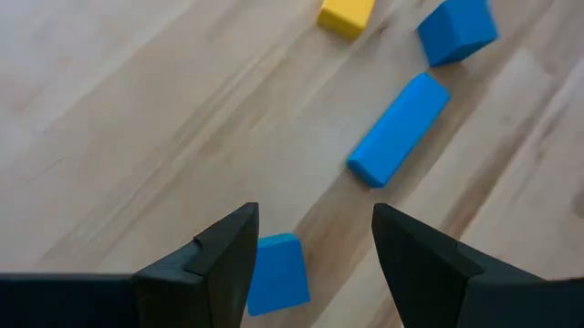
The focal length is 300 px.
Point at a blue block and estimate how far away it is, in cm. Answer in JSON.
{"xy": [378, 156], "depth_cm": 16.8}
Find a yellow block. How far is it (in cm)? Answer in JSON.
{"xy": [343, 15], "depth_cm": 17.6}
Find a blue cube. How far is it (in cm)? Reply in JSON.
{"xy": [457, 30], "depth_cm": 17.4}
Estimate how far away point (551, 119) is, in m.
0.214
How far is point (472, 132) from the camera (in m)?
0.200
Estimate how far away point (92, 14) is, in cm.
16.1
